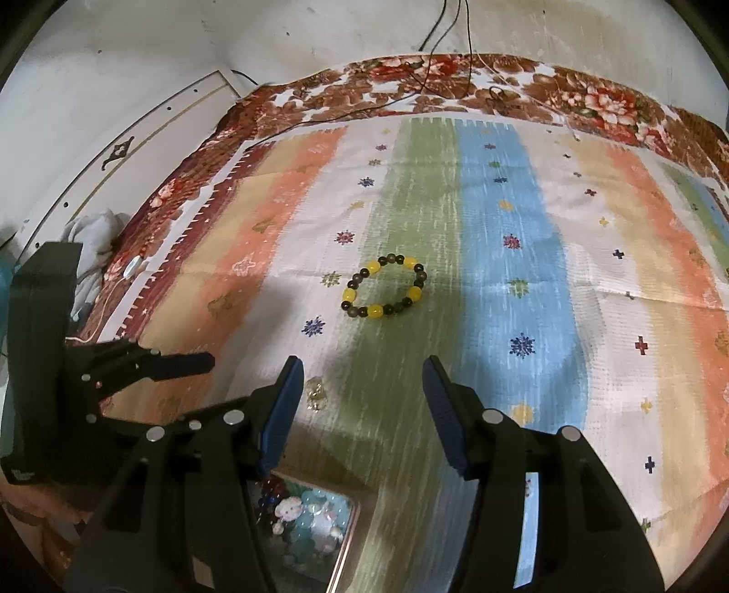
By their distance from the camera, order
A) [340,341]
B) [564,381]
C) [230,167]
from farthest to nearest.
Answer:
[230,167]
[340,341]
[564,381]

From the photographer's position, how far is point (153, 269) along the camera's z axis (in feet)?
1.313

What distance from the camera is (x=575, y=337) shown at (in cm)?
19.5

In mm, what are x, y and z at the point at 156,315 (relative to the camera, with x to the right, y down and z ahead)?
(-306, 31, 327)

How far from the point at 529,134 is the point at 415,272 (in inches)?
15.86

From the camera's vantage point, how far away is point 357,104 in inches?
23.49

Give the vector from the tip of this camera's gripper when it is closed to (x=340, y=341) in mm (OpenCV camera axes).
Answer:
(-23, 6, 120)

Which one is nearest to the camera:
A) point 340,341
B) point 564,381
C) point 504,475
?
point 504,475

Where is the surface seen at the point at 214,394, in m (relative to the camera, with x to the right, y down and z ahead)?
(-0.149, 0.099, 0.237)

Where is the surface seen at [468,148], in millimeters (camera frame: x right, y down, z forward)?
(170, -240, 393)

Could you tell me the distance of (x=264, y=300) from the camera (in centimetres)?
29.8

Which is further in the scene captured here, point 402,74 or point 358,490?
point 402,74

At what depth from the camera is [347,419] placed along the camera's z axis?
0.682ft

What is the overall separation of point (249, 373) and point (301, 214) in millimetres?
227

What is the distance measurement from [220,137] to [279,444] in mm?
945

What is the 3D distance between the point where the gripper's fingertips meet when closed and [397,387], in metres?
0.097

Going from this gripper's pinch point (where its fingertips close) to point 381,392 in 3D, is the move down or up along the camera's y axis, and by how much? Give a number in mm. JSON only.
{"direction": "down", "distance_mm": 42}

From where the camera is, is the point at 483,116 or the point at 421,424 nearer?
the point at 421,424

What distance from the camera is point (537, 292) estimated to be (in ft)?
0.753

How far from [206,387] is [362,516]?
19.3 cm

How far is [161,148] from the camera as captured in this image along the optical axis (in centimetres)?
65.3

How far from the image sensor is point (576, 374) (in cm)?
17.7

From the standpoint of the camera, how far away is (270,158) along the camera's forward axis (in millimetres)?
524

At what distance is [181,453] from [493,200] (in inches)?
14.53

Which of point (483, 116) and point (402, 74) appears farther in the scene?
point (402, 74)

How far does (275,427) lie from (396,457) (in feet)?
0.463

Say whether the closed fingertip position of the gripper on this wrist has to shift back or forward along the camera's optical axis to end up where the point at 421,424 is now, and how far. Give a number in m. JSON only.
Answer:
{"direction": "forward", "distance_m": 0.065}
